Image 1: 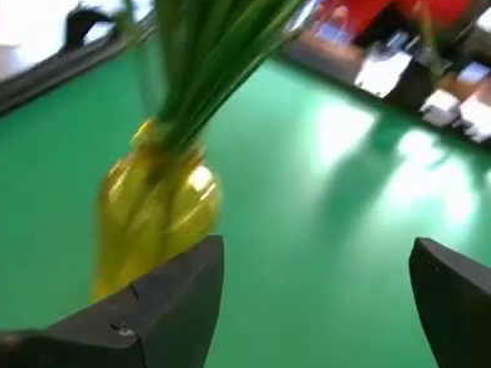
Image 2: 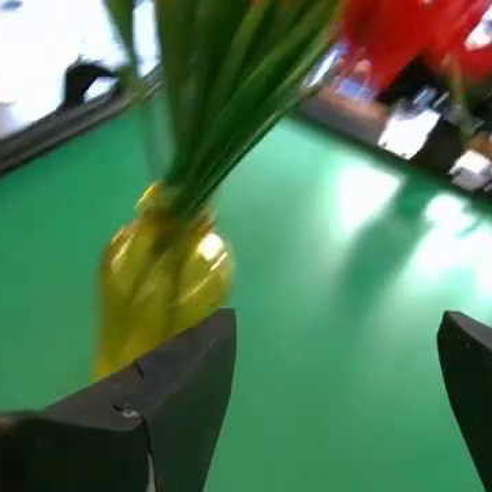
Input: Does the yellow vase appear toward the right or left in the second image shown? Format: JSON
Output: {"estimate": "left"}
